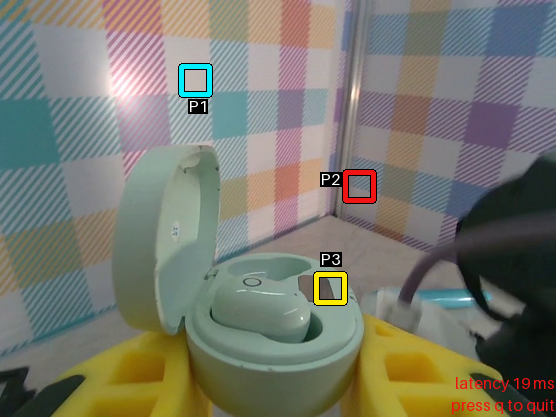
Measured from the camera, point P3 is 87 millimetres away.
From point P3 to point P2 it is 922 millimetres.
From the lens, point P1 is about 593 millimetres away.
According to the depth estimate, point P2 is 975 millimetres from the camera.
